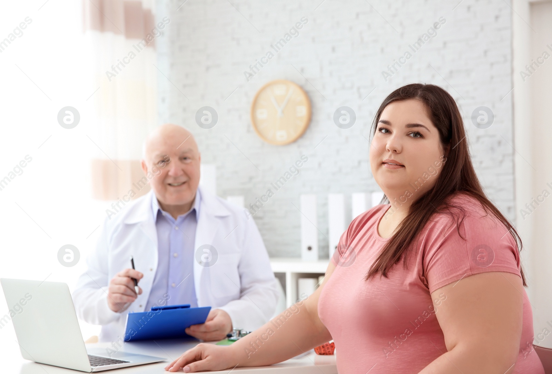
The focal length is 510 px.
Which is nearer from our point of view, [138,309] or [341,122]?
[138,309]

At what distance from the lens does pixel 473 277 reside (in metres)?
1.08

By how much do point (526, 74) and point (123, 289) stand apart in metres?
3.07

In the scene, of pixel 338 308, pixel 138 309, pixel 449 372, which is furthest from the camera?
pixel 138 309

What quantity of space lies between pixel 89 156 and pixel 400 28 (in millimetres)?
2546

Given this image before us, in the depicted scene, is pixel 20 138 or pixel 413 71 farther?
pixel 413 71

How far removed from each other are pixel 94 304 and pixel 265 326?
102cm

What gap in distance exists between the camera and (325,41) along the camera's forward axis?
13.7 feet

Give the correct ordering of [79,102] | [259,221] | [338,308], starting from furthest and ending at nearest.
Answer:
[259,221]
[79,102]
[338,308]

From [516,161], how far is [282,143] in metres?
1.80

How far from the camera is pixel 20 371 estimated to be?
148 centimetres

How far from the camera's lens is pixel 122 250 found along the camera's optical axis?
2.41m

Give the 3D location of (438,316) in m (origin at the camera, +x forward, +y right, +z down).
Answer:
(1.12, 0.36, 0.29)

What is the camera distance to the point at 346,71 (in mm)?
4098

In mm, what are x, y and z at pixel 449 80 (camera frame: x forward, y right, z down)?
(3754, 1285, -788)

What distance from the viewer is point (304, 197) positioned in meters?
3.89

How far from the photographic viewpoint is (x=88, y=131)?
12.2ft

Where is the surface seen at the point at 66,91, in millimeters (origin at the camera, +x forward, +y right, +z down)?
(3510, -1451, -663)

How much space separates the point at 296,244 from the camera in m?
4.27

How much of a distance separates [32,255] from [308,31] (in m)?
2.72

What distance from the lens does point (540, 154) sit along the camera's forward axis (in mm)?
3568

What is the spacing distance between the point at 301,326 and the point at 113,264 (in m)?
1.18

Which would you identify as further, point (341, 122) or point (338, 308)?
point (341, 122)
